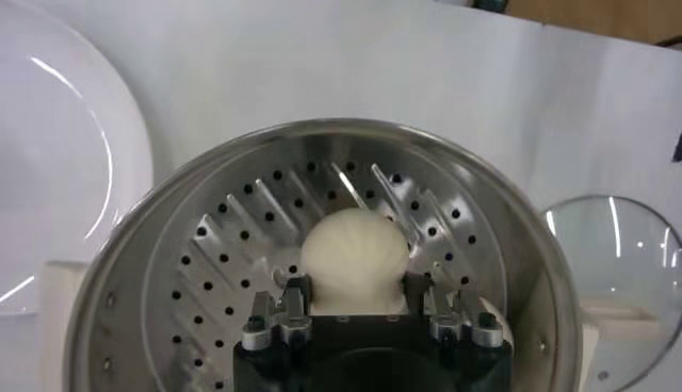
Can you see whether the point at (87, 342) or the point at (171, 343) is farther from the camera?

the point at (171, 343)

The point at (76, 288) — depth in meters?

approximately 0.195m

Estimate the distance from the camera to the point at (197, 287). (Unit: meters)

approximately 0.260m

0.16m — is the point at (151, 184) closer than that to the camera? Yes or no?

no

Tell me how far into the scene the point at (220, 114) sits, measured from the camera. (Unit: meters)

approximately 0.376m

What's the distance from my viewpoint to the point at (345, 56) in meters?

approximately 0.381m

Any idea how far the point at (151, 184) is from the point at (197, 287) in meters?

approximately 0.158m

